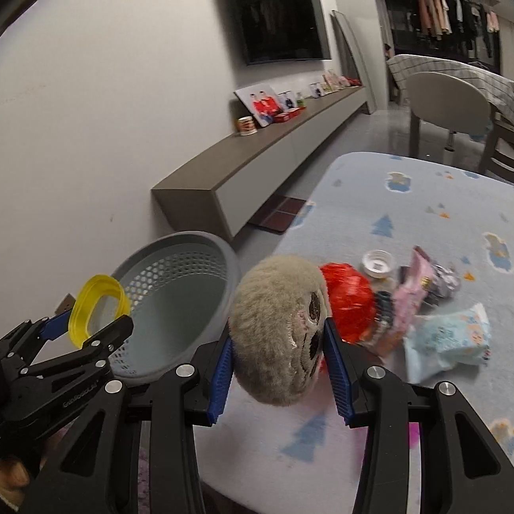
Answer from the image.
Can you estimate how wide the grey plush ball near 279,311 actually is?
Around 4.2 cm.
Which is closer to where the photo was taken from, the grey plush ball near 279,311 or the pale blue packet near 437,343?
The grey plush ball.
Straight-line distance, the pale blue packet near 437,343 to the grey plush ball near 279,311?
Around 17.4 cm.
